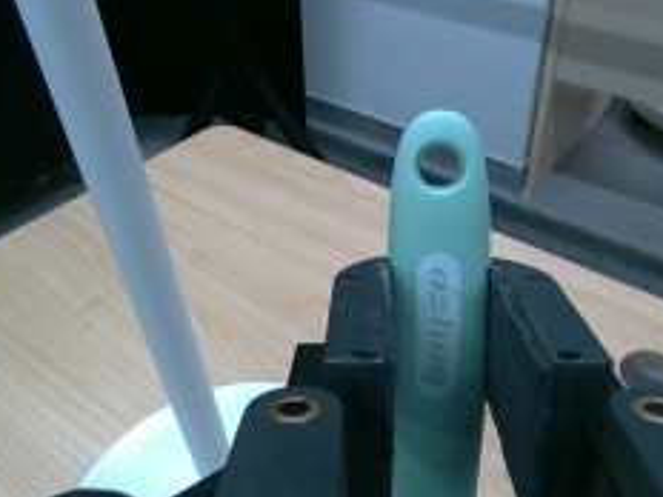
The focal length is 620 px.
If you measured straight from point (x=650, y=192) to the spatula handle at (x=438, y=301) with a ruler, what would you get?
about 1.74 m

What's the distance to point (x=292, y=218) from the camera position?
about 0.60 m

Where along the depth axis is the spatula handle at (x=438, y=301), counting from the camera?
about 0.10 m

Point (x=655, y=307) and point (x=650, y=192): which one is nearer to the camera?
point (x=655, y=307)

